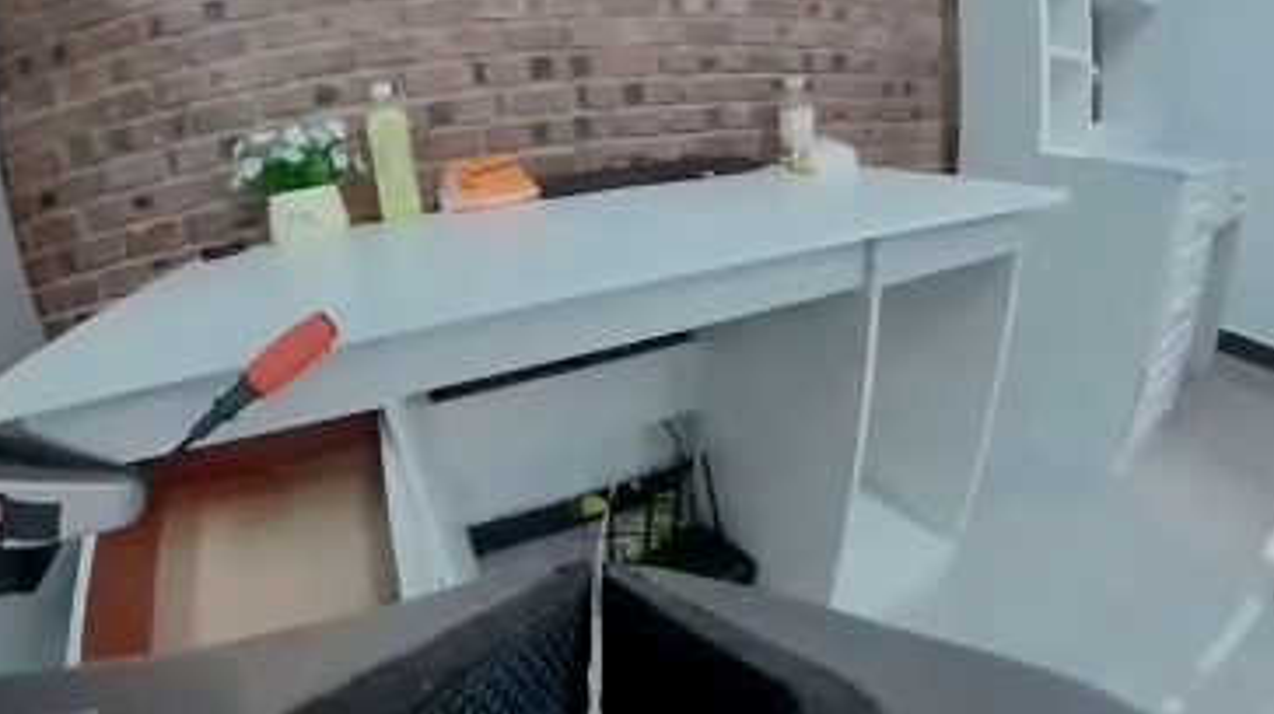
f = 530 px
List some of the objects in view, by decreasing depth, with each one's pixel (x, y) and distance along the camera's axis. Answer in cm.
- black wire basket: [666, 519]; 111.2 cm
- clear plastic bottle: [796, 110]; 102.0 cm
- yellow-green bottle: [390, 138]; 77.9 cm
- potted white flower plant: [299, 169]; 73.1 cm

